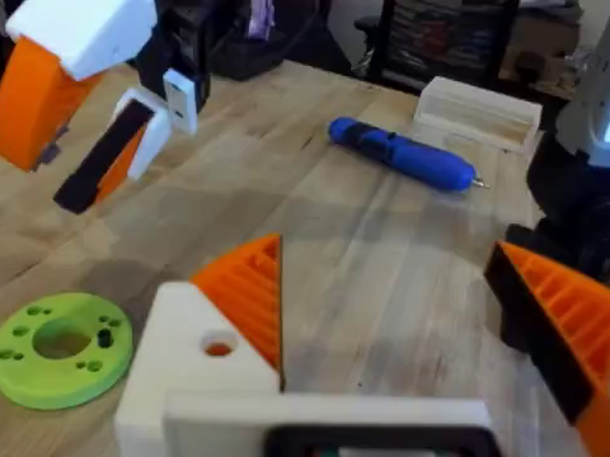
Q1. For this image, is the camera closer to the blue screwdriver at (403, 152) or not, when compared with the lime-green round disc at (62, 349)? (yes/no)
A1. no

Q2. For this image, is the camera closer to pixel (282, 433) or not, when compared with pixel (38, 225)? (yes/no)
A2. yes

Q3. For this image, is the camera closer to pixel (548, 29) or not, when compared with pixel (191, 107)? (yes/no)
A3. no

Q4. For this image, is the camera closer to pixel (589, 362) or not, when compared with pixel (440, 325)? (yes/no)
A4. yes

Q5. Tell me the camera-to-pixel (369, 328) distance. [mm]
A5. 385

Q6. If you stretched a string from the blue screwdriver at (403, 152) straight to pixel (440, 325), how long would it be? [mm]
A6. 268

